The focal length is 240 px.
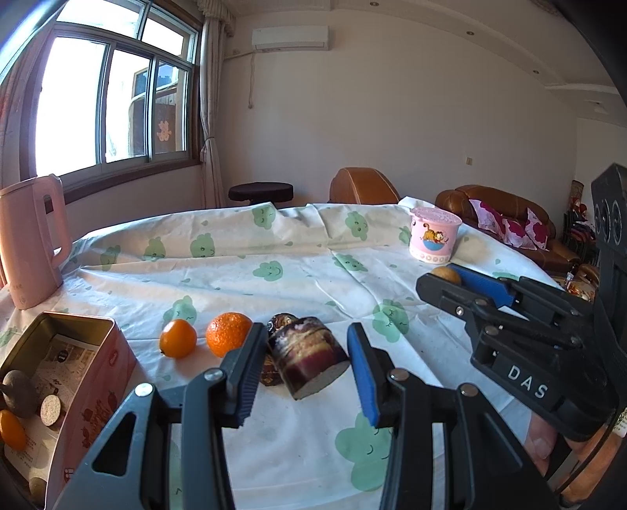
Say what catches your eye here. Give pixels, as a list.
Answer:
- open tin (84, 363)

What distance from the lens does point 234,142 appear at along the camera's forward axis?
7.279 feet

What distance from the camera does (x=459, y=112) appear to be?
186.8cm

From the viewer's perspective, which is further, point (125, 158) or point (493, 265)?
point (125, 158)

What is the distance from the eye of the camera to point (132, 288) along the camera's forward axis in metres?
0.278

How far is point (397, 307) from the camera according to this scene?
267 millimetres

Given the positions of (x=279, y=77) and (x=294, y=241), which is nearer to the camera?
(x=294, y=241)

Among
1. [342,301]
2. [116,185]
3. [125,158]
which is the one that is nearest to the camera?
[342,301]

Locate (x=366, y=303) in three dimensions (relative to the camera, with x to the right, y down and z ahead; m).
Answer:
(0.072, 0.042, 0.277)

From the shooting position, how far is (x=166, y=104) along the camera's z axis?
4.791ft

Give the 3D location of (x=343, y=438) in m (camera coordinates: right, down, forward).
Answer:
(0.026, 0.120, 0.137)

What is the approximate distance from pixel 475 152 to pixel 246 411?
3149mm

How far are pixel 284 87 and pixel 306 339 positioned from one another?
2.648m

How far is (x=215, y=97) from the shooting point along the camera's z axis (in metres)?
1.752

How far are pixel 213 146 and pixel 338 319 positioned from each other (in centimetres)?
232.6

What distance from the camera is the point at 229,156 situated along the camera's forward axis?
7.487 feet

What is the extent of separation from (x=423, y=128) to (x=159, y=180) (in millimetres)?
2566

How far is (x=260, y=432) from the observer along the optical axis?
13.9 cm
